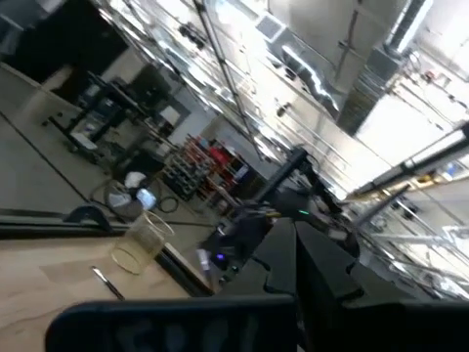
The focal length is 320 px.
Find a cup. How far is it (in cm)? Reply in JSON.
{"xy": [139, 245], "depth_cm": 57.8}
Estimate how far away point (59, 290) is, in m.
0.352
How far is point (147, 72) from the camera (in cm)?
378.2
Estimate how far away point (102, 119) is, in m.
3.391
